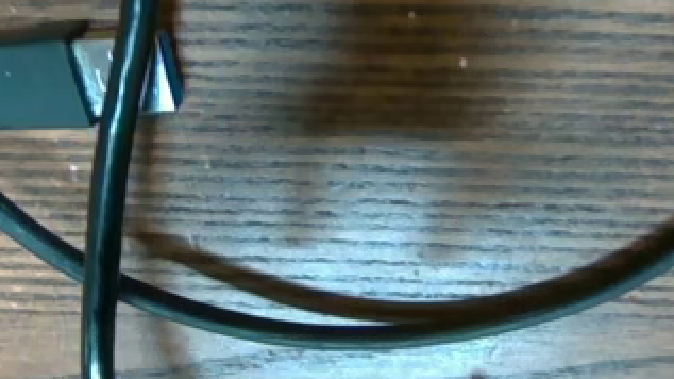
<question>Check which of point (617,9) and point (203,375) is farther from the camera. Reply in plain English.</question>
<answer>Of point (617,9) and point (203,375), the one with the larger depth is point (203,375).</answer>
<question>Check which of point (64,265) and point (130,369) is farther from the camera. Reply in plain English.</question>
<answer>Of point (64,265) and point (130,369), the one with the larger depth is point (130,369).</answer>
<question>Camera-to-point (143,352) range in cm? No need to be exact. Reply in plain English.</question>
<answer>The distance between the lens and point (143,352) is 13 centimeters.</answer>
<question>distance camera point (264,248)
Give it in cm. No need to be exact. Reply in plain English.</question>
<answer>The distance from the camera to point (264,248) is 12 centimeters.</answer>
